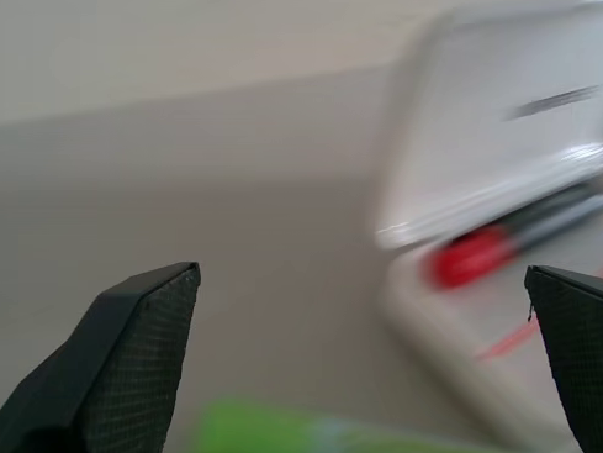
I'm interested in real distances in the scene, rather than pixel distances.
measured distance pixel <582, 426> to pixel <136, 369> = 7.2 cm
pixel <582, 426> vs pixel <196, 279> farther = pixel <196, 279>
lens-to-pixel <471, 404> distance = 14.5 cm
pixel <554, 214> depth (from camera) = 21.1 cm
